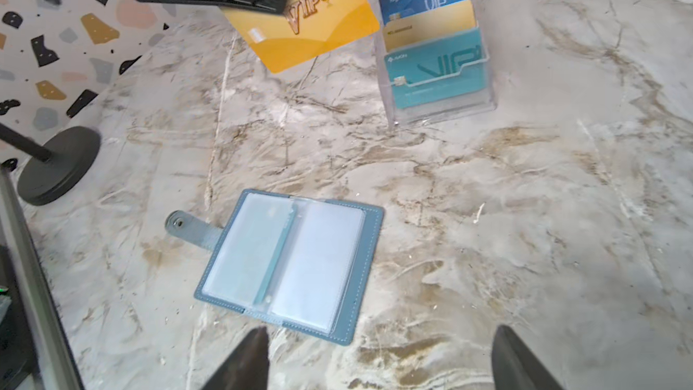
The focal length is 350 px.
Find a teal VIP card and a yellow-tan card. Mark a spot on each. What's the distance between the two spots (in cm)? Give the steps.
Teal VIP card: pixel (437, 70), depth ~ 33.4 cm
Yellow-tan card: pixel (330, 17), depth ~ 19.3 cm
Offset in the image plane ~ 8.2 cm
Depth offset = 33.4 - 19.3 = 14.1 cm
Distance = sqrt(offset in the image plane**2 + depth offset**2) = sqrt(8.2**2 + 14.1**2) = 16.3 cm
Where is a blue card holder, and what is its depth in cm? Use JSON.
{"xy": [291, 250], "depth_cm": 30.1}
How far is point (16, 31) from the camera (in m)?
0.532
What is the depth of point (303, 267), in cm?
28.9
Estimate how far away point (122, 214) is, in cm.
40.6
